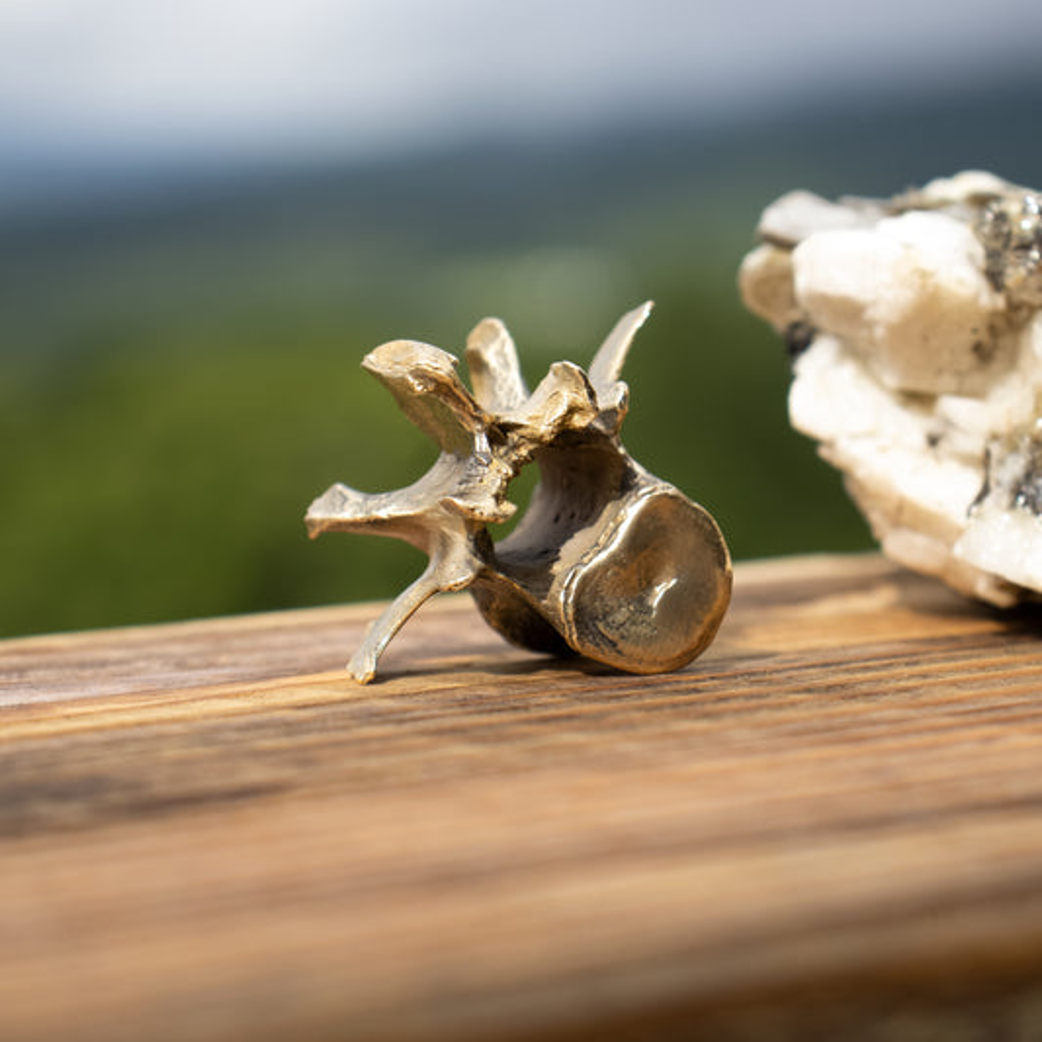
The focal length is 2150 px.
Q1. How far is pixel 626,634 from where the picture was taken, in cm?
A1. 33.0 centimetres

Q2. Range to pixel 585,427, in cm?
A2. 33.1 centimetres

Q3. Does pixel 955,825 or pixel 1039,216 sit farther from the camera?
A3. Pixel 1039,216

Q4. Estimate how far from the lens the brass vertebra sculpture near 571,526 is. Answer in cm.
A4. 34.3 centimetres

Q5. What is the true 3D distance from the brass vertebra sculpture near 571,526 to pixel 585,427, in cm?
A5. 1.9 centimetres

